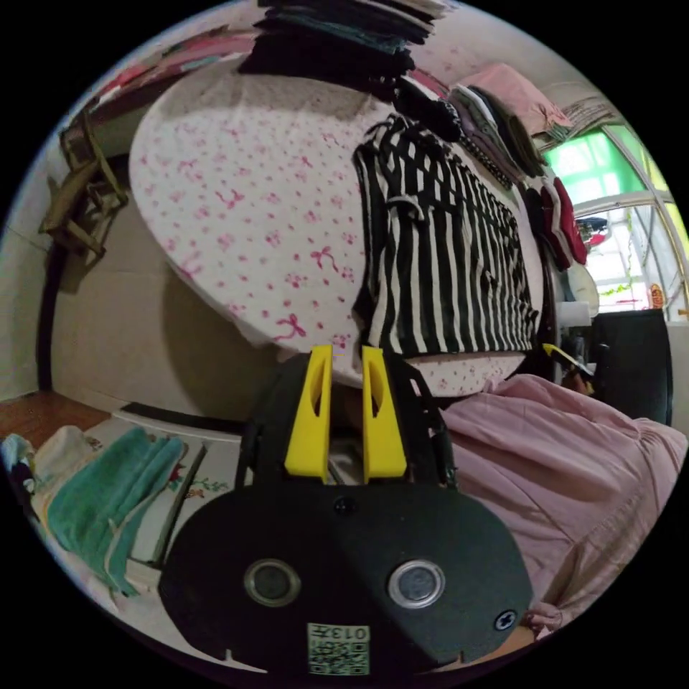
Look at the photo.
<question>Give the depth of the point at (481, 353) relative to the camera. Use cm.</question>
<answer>36.8 cm</answer>
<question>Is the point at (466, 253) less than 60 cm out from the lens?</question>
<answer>yes</answer>
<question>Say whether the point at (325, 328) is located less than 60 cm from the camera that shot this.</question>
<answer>yes</answer>
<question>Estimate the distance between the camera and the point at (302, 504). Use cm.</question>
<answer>4.6 cm</answer>
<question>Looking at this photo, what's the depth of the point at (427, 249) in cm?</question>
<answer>29.2 cm</answer>
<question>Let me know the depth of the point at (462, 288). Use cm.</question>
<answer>32.8 cm</answer>
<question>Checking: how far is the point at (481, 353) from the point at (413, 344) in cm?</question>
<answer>20.5 cm</answer>
